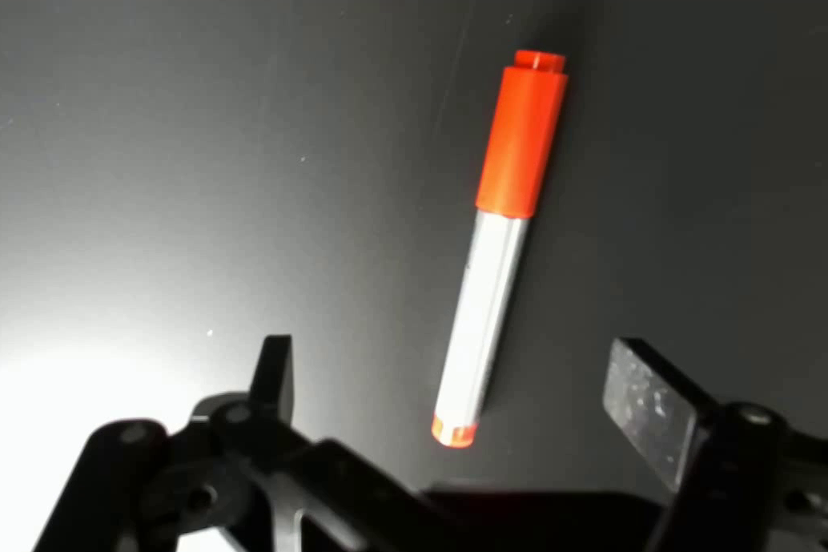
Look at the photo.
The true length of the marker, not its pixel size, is 13.9 centimeters.
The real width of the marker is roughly 1.7 centimeters.
